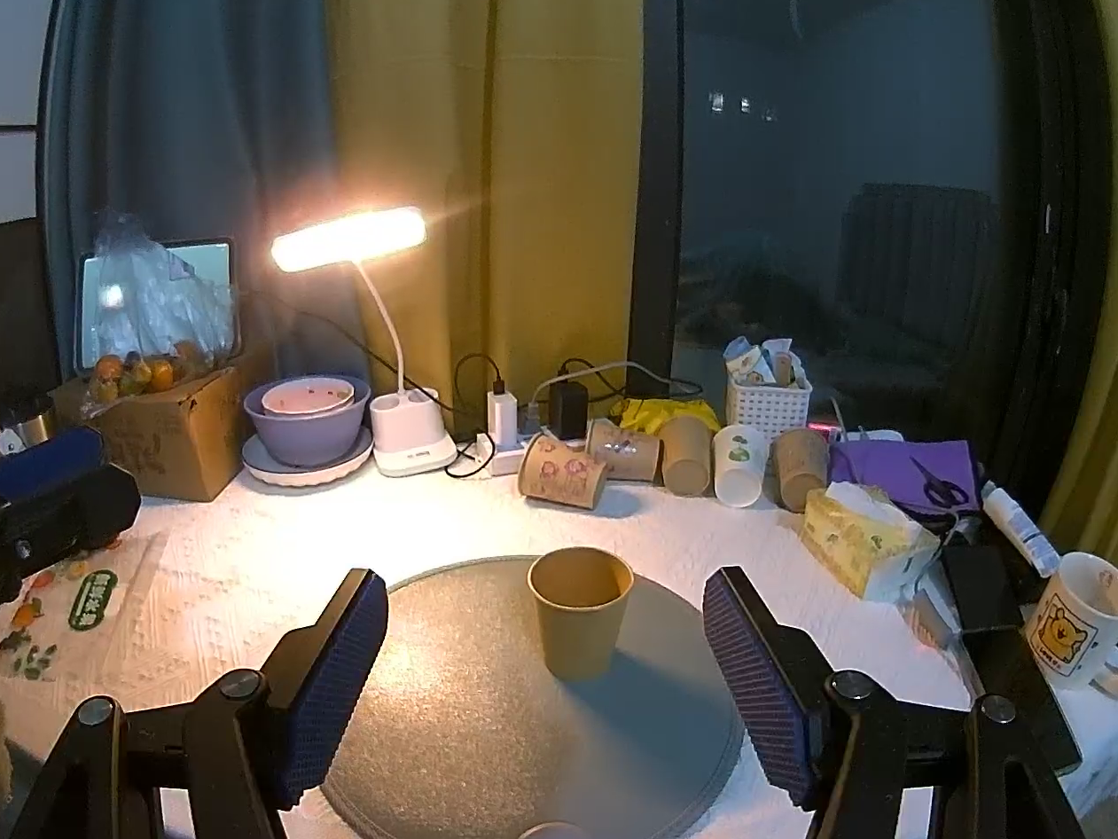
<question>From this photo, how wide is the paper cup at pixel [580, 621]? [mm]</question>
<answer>60mm</answer>
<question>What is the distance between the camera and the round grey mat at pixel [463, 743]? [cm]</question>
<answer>30.5cm</answer>
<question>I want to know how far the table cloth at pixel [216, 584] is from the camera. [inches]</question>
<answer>16.7in</answer>
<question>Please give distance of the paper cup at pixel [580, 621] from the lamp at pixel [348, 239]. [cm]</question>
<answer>39.8cm</answer>
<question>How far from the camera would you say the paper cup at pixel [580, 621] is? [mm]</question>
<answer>327mm</answer>
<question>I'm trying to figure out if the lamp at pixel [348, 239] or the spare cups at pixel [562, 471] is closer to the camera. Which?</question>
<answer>The lamp</answer>
